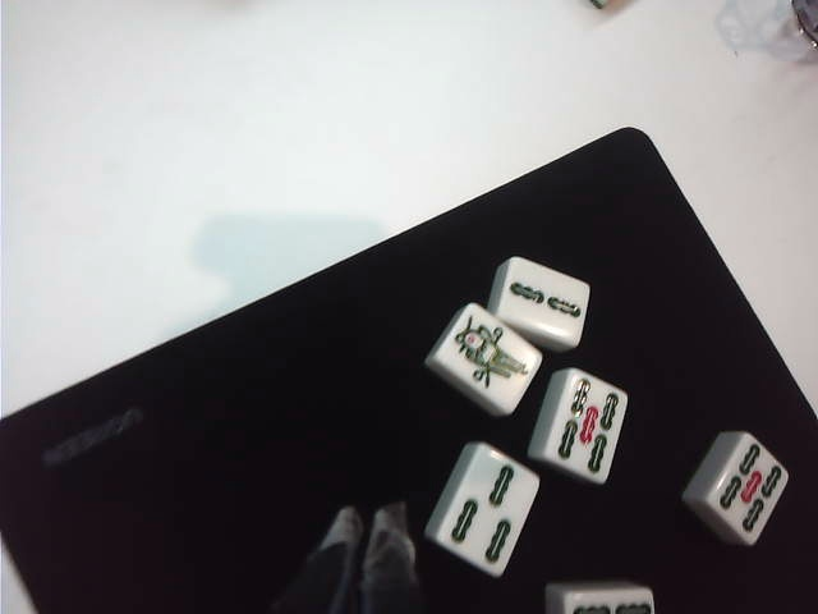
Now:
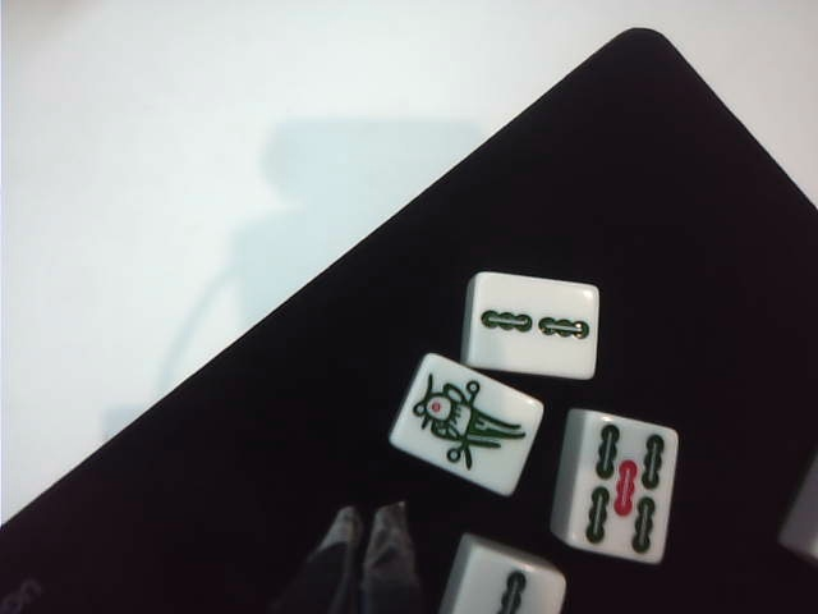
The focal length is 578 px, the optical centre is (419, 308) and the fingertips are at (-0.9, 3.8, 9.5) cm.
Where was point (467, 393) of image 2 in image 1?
[494, 335]
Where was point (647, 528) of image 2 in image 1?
[599, 456]
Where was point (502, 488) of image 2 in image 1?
[507, 406]
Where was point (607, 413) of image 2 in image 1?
[584, 371]
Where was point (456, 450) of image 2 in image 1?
[480, 373]
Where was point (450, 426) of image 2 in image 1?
[479, 355]
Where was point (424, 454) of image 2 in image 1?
[457, 371]
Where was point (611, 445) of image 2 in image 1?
[583, 393]
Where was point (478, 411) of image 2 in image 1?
[499, 349]
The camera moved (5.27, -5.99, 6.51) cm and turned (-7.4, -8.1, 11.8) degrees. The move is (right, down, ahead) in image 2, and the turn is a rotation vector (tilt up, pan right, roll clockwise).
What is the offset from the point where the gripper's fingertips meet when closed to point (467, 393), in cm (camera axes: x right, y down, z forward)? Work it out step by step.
In image 1: (494, 335)
Lens distortion: small
Corrected for the turn = (494, 335) rotated by (7.4, 8.1, -11.8) degrees = (576, 235)
Disparity in y = 235 - 393 = -158 px
Pixels from centre = 235 - 308 = -73 px
Depth = (focal length · move down - pixels from centre · move ahead) / disparity = (578 · (-5.99) - (-73) · 6.51) / (-158) = (-3462.22 - (-475.23)) / (-158) = -2986.99 / (-158) = 18.9 cm
Right of the camera = (x - centre x) · depth / focal length = (467 - 419) · 18.9 / 578 = 1.6 cm
Down from the camera = (y - centre y) · depth / focal length = (393 - 308) · 18.9 / 578 = 2.8 cm
Offset = (right, down, depth) - fingertips = (1.6, 2.8, 18.9) - (-0.9, 3.8, 9.5) = (2.5, -1.0, 9.4) cm
Is that point where the fingertips would close? no
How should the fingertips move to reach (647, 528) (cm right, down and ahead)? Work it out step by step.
In image 1: (599, 456)
Lens distortion: small
Corrected for the turn = (599, 456) rotated by (7.4, 8.1, -11.8) degrees = (709, 336)
Disparity in y = 336 - 528 = -192 px
Pixels from centre = 336 - 308 = 28 px
Depth = (focal length · move down - pixels from centre · move ahead) / disparity = (578 · (-5.99) - 28 · 6.51) / (-192) = (-3462.22 - 182.28) / (-192) = -3644.5 / (-192) = 19.0 cm
Right of the camera = (x - centre x) · depth / focal length = (647 - 419) · 19.0 / 578 = 7.5 cm
Down from the camera = (y - centre y) · depth / focal length = (528 - 308) · 19.0 / 578 = 7.2 cm
Offset = (right, down, depth) - fingertips = (7.5, 7.2, 19.0) - (-0.9, 3.8, 9.5) = (8.4, 3.4, 9.5) cm
Is that point where the fingertips would close? no
